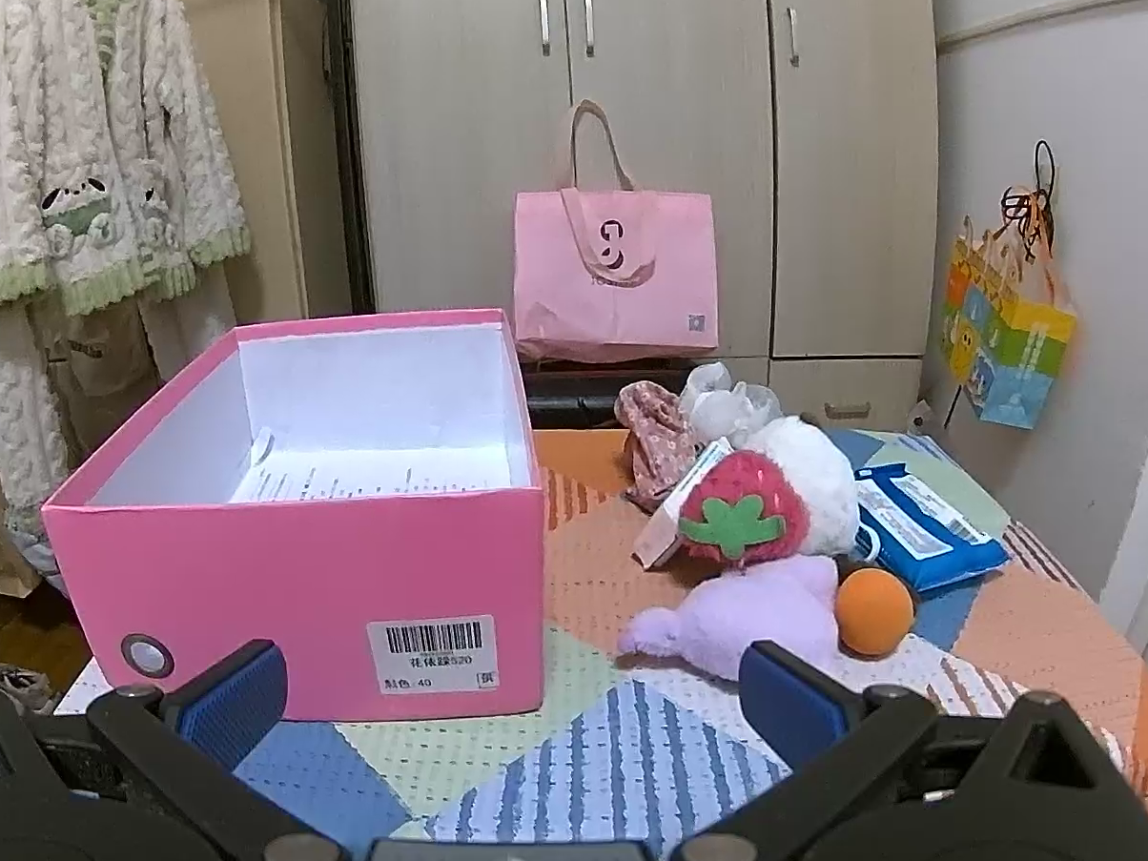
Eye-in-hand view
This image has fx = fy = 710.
Q1. Which of the pink box seen at (x=345, y=505) or the fluffy pink strawberry plush seen at (x=743, y=514) would be the wrong answer to 'which is smaller in real life?'
A1. The pink box

Q2. At the same distance, could all of the pink box seen at (x=345, y=505) be captured in a frame sized to just contain the fluffy pink strawberry plush seen at (x=743, y=514)?
A2. No

Q3. Which side of the frame, right or left, holds the blue wipes pack?
A3. Right

